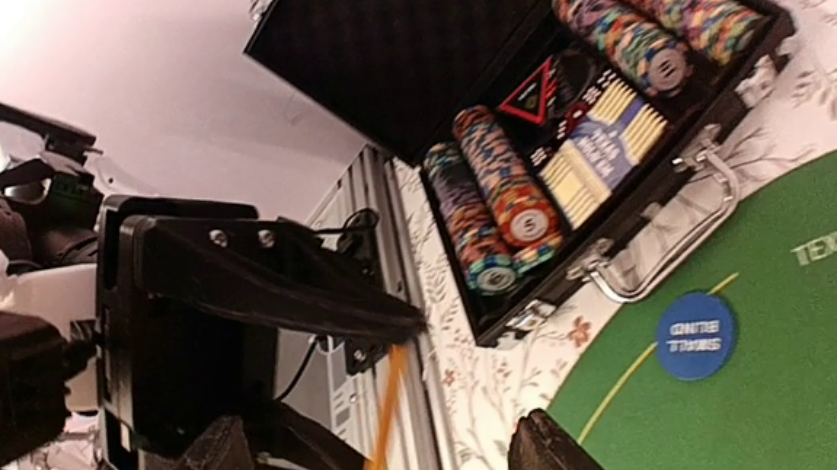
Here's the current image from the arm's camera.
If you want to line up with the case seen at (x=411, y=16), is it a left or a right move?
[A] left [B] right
B
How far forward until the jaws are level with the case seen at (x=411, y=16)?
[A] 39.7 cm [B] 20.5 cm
A
